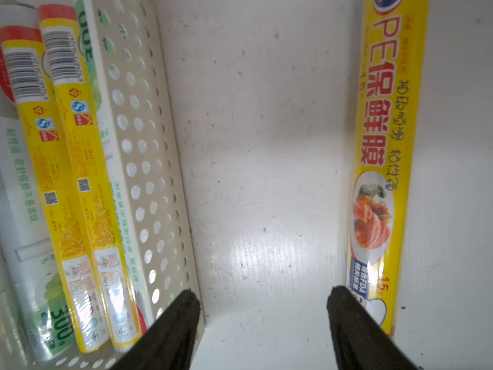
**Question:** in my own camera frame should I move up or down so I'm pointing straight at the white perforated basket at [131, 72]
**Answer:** Up.

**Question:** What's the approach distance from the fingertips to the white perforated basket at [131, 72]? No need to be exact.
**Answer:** 0.10 m.

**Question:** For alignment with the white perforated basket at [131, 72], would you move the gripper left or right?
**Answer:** Left.

